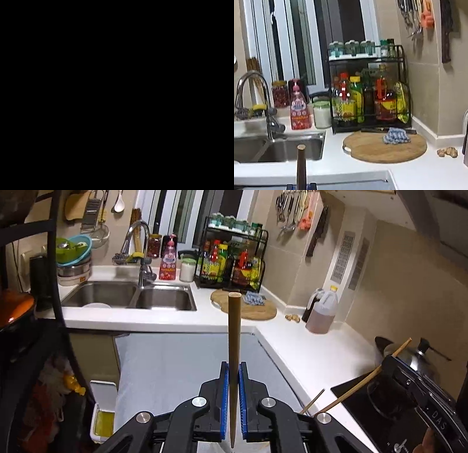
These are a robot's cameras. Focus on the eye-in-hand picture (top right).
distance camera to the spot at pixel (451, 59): 773 millimetres
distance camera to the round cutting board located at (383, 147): 851 millimetres
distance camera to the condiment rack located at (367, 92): 1161 millimetres
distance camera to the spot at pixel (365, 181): 702 millimetres
